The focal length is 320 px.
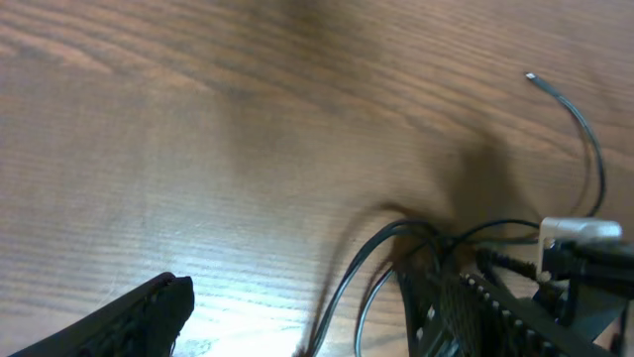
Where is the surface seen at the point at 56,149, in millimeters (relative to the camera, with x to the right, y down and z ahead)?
(-190, -22, 230)

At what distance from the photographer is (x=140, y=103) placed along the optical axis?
9.55 inches

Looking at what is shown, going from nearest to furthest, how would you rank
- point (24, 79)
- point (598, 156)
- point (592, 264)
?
1. point (592, 264)
2. point (24, 79)
3. point (598, 156)

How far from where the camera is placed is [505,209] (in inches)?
12.49

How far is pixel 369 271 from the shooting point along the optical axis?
284mm

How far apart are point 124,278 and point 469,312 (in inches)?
9.75

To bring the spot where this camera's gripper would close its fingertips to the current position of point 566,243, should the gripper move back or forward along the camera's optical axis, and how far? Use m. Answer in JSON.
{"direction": "forward", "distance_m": 0.084}

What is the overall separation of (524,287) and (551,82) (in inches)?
8.34

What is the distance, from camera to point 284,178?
0.879ft

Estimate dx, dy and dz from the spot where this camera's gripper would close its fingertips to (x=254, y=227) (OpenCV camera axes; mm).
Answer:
(-52, 5, 167)

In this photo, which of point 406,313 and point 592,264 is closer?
point 592,264

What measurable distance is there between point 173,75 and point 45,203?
13.0cm

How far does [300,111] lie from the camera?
271 mm

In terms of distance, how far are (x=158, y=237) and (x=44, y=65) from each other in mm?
147

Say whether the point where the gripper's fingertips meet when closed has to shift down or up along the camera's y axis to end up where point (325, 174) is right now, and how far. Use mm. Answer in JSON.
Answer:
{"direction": "up", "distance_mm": 38}

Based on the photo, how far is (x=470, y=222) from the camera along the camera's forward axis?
0.308m

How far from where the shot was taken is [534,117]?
0.326 metres

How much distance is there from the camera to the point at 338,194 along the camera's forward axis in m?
0.278

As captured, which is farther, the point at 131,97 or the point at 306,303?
the point at 306,303

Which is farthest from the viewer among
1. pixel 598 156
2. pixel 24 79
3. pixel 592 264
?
pixel 598 156

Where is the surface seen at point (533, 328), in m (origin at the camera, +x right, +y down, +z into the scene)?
(0.042, 0.029, 0.062)

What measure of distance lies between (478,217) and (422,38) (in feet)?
0.586

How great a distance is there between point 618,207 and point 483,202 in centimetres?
17.5

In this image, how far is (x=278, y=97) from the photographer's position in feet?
0.875

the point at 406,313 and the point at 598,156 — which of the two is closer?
the point at 406,313

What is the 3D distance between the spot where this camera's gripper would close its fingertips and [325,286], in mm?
189

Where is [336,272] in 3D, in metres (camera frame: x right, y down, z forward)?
(0.015, 0.080, 0.277)
